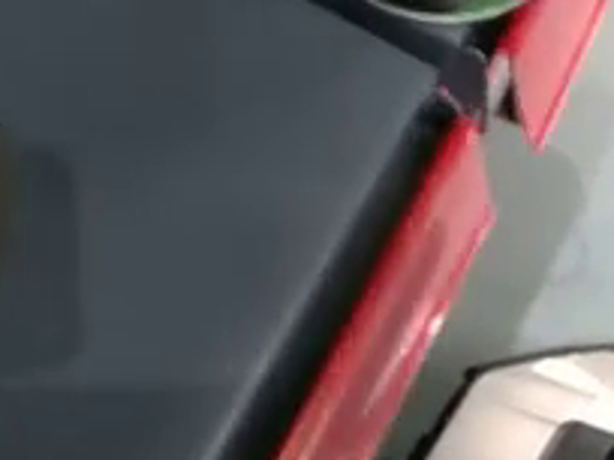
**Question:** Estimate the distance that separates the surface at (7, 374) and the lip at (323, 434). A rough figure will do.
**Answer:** 0.06 metres

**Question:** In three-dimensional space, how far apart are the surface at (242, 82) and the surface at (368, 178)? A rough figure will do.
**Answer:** 0.04 metres

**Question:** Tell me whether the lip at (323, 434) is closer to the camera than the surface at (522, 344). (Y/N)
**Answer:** Y

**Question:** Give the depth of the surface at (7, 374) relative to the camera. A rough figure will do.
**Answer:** 0.19 metres

